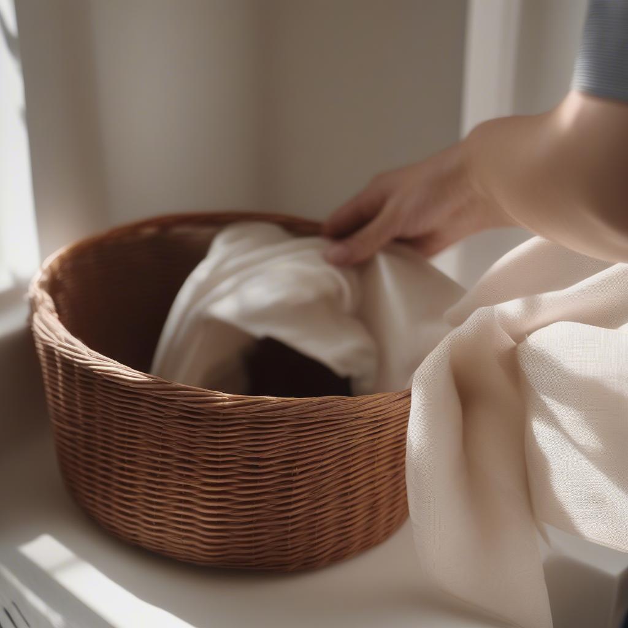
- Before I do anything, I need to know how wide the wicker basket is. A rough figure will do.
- Approximately 13 in.
